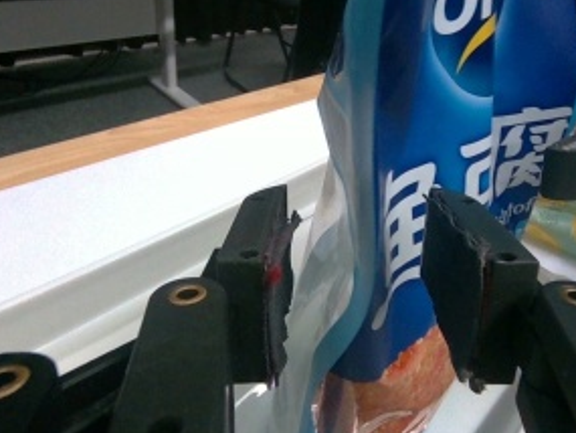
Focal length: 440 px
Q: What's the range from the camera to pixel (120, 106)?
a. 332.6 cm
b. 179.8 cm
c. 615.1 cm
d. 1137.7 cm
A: b
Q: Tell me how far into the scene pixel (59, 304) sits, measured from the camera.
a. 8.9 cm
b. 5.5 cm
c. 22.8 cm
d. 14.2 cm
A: c
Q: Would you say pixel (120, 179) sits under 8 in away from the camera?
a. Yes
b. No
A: b
